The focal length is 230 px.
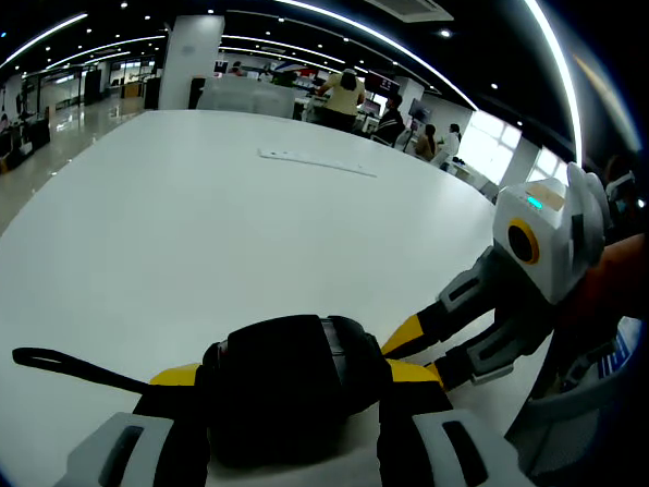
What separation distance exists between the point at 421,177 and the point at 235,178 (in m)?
0.741

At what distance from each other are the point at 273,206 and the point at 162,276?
176 millimetres

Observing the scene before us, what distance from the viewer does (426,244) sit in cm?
37.0

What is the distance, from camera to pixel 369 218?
36.8 cm

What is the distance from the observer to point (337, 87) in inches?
99.30

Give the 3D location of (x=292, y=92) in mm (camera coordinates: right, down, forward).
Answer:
(-141, -751, 959)

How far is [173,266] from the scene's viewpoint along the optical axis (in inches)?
6.88

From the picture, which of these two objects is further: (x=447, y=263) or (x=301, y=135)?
(x=301, y=135)

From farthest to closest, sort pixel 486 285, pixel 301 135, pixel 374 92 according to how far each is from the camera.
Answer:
pixel 374 92
pixel 301 135
pixel 486 285

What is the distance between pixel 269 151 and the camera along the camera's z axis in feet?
1.569

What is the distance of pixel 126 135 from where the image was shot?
1.256ft

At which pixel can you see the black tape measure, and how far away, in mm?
(293, 384), 65 mm

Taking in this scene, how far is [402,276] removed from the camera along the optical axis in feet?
0.902

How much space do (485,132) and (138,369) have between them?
278.66 inches

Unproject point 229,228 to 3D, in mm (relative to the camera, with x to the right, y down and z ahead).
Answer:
(-105, -17, 240)

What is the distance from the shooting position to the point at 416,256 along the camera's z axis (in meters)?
0.326

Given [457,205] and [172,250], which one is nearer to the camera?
[172,250]

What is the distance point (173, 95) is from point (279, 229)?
5707mm
